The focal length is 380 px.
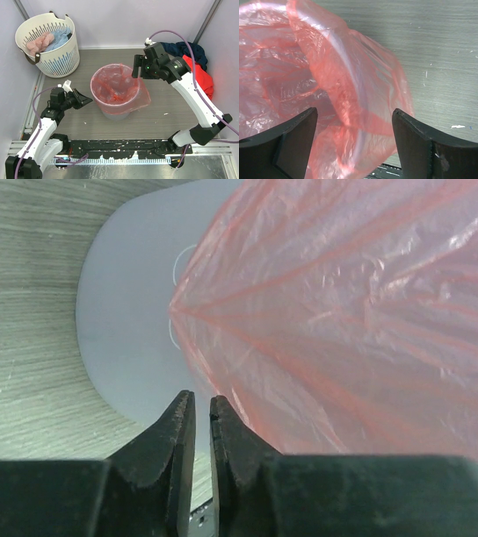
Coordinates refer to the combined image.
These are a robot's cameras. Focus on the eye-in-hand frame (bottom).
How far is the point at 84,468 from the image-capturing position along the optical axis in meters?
0.033

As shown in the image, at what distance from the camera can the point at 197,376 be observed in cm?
17.0

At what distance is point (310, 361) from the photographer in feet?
0.452

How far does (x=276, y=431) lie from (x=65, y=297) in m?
0.166

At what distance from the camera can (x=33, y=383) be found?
224 mm

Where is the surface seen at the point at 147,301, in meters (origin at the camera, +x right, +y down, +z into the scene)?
(-0.050, -0.031, 0.202)

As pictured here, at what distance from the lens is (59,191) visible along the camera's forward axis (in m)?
0.220

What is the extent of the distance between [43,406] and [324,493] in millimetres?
239

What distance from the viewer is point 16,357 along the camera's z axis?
0.212 meters

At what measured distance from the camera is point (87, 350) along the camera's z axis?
9.60 inches

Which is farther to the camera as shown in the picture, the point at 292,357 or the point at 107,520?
the point at 292,357

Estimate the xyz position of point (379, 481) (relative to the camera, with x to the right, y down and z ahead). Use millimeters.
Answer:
(12, 11, 34)

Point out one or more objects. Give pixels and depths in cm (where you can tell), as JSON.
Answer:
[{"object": "film", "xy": [379, 297]}, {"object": "bin wall", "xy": [128, 315], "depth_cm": 21.2}]

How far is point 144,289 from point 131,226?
2.00 inches

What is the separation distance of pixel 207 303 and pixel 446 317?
8.7 centimetres

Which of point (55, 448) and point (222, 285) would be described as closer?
point (222, 285)

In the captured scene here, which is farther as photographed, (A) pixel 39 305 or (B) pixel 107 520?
(A) pixel 39 305

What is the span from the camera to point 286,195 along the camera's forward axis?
0.158 m
